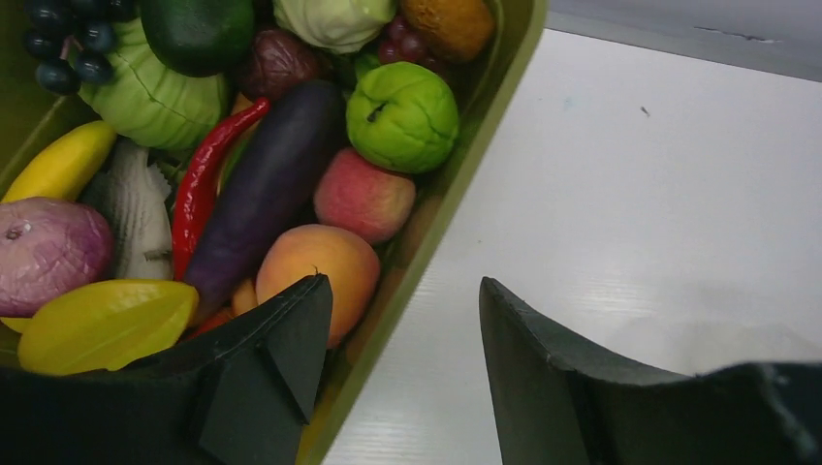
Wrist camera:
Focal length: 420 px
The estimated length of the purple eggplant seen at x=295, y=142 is 153 millimetres.
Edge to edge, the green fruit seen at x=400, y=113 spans 67 millimetres.
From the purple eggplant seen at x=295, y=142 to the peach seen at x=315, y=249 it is 63 millimetres.
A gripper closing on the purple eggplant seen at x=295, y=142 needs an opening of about 44 millimetres.
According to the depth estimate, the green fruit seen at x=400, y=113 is 231 millimetres from the camera.
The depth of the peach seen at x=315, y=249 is 239 millimetres.
